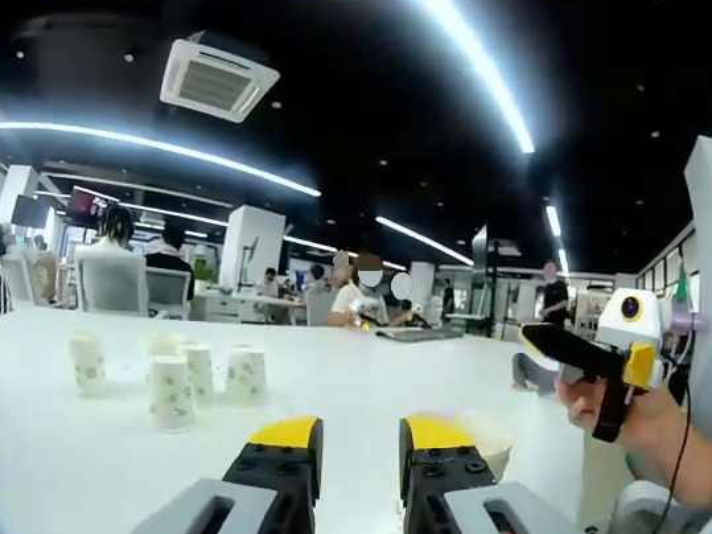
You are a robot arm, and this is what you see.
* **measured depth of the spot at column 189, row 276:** 188.2 centimeters
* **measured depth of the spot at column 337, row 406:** 40.7 centimeters
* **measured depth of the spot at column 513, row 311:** 437.8 centimeters
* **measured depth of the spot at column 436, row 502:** 5.3 centimeters
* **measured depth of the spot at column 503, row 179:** 311.7 centimeters
